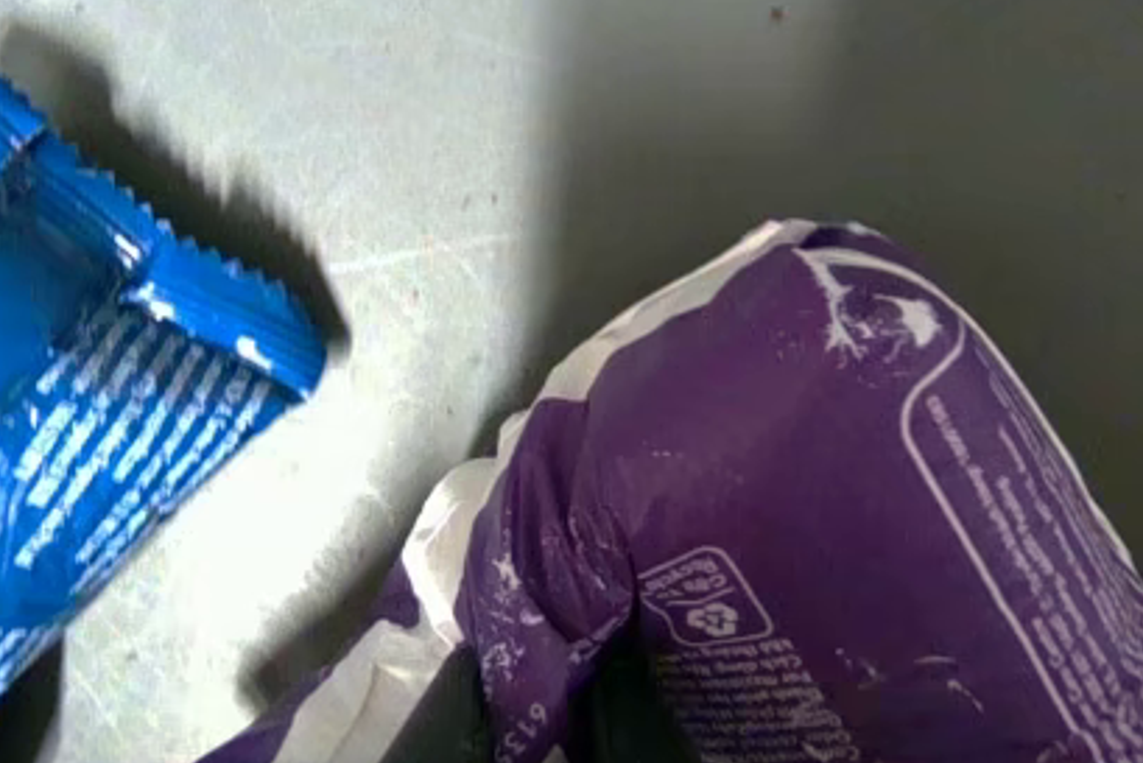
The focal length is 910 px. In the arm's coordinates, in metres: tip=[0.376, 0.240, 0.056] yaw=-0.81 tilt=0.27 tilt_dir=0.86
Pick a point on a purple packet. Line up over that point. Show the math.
Purple packet: at (781, 487)
Where the gripper would land: (520, 702)
Gap right in the image ≈ 0.021 m
Gap up in the image ≈ 0.029 m
Image right, in the arm's axes = (cos(yaw), sin(yaw)) = (cos(-0.81), sin(-0.81)) = (0.689, -0.724)
Image up, in the arm's axes = (-sin(yaw), cos(yaw)) = (0.724, 0.689)
Move = gap right × image right + gap up × image up = 0.021 × (0.689, -0.724) + 0.029 × (0.724, 0.689) = (0.035, 0.005) m
Goal = tip + move = (0.376, 0.240) + (0.035, 0.005) = (0.411, 0.245) m
Distance to move = √(0.035² + 0.005²) = 0.035 m
Already lined up (within 0.02 m)? 0.035 ≥ 0.02, so no
